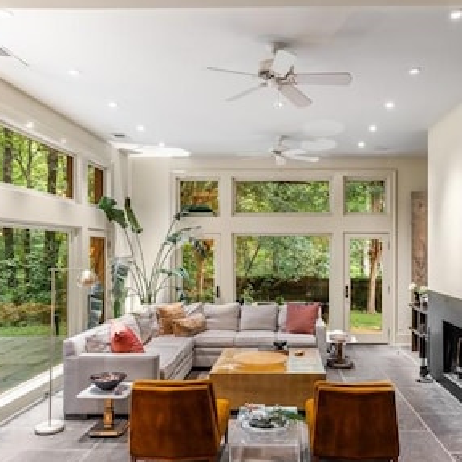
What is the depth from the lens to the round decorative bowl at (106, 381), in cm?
432.0
